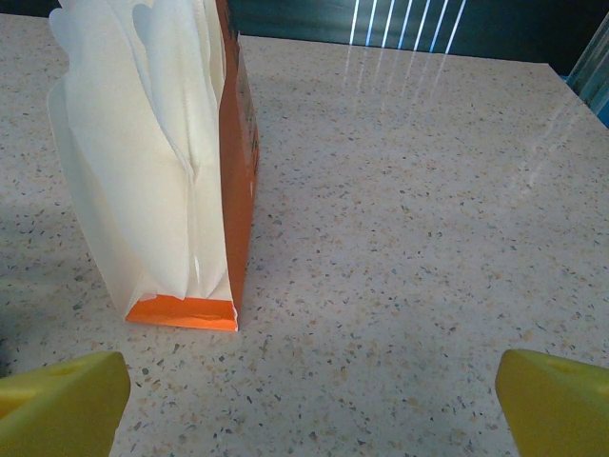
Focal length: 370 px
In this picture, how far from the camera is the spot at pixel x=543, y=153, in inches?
~11.9 inches
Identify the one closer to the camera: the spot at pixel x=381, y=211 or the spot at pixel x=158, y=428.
the spot at pixel x=158, y=428
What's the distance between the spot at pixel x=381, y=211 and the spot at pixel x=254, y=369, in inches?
~5.0 inches
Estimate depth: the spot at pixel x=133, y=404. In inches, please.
~6.1 inches
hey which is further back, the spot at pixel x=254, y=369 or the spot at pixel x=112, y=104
the spot at pixel x=254, y=369
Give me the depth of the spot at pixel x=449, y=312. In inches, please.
~7.7 inches
